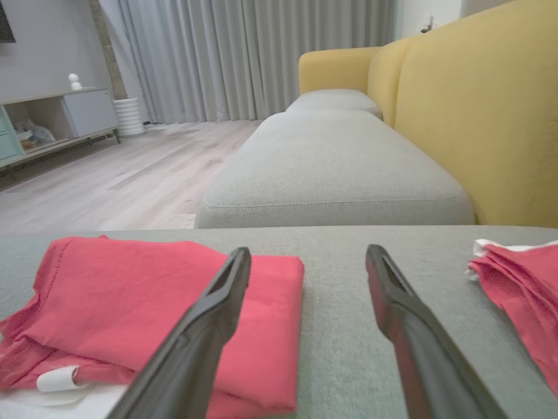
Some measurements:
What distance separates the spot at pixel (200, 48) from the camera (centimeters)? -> approximately 345.7 cm
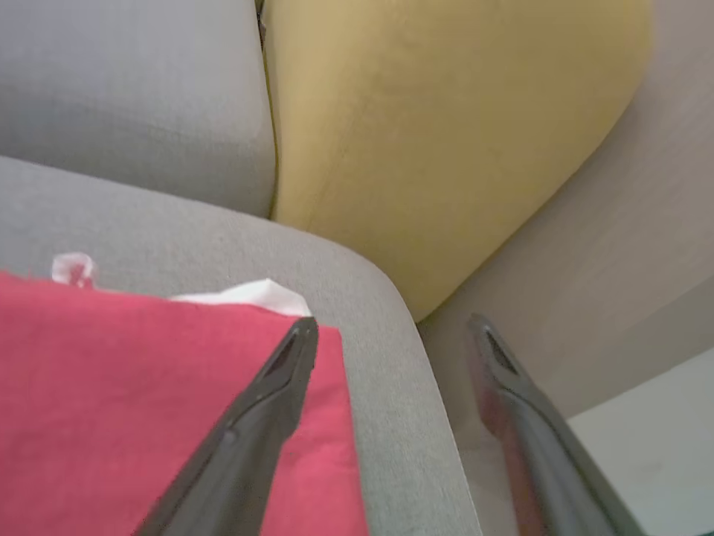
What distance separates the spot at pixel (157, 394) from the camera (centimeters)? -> approximately 14.8 cm
